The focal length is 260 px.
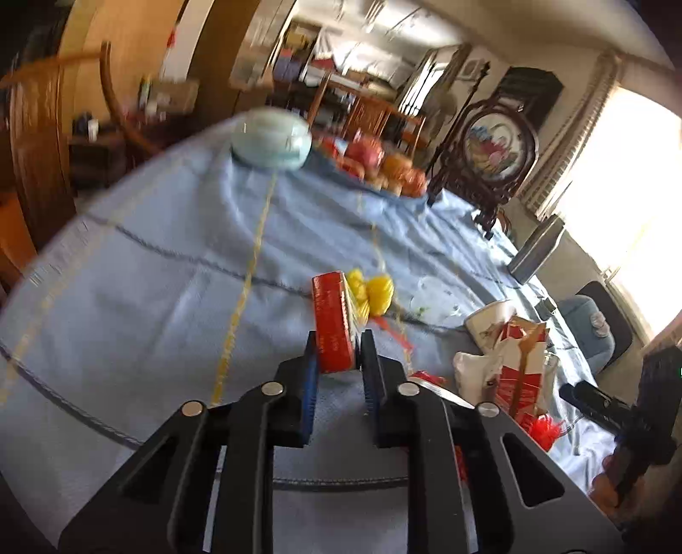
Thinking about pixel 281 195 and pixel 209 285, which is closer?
pixel 209 285

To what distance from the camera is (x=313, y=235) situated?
0.315 metres

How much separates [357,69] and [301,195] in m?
4.949

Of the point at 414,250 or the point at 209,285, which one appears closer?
the point at 209,285

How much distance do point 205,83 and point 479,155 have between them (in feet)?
7.138

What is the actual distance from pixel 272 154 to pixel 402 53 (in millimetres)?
5008

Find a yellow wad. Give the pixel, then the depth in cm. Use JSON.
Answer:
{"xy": [371, 292], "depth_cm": 23.7}

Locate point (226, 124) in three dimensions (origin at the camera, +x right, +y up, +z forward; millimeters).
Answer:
(-263, 345, 488)

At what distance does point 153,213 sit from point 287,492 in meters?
0.275

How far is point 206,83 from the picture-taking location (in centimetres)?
151.7

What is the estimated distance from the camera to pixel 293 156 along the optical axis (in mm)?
388

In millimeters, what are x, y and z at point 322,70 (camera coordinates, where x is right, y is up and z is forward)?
(-357, 3799, 3775)

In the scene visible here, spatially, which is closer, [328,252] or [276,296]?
[276,296]

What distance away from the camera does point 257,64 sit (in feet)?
6.805

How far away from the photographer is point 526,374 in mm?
174

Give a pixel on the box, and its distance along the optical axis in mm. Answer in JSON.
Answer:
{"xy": [333, 324], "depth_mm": 113}

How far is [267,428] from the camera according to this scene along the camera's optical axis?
2.42 inches

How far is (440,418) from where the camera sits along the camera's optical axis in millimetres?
61

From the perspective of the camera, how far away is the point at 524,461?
0.043 m

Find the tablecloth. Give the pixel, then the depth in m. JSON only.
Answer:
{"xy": [149, 298], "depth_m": 0.161}
